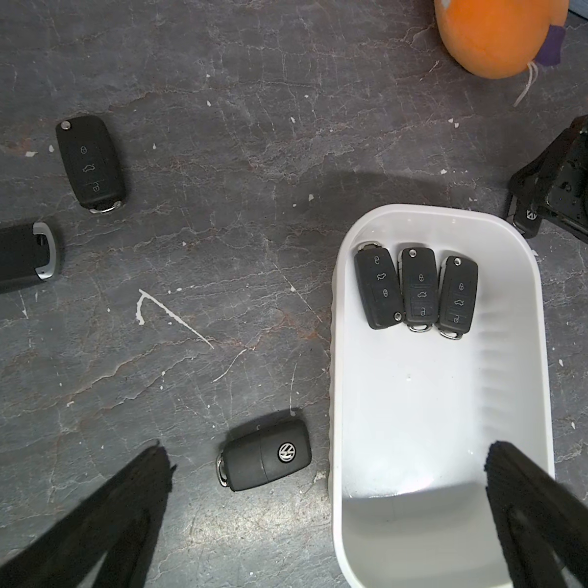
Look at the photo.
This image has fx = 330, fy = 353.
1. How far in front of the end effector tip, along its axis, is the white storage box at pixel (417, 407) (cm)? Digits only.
14.5
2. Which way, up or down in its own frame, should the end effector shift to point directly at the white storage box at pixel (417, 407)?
down
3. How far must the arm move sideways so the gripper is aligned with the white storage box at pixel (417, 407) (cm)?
7.8 to the right
